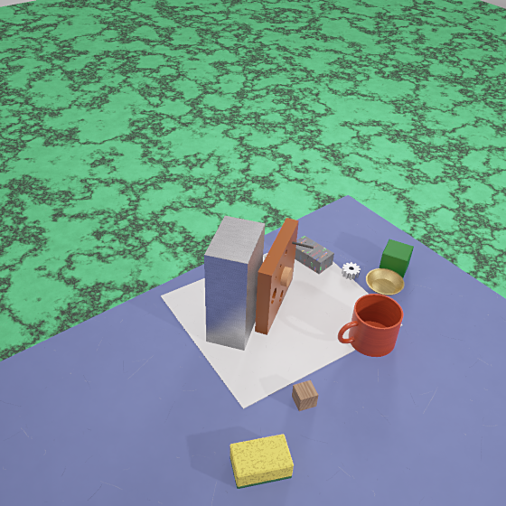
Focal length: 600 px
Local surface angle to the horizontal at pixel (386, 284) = 2°
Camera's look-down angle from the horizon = 41°
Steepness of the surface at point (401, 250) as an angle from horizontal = 0°
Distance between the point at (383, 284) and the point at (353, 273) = 3 inches
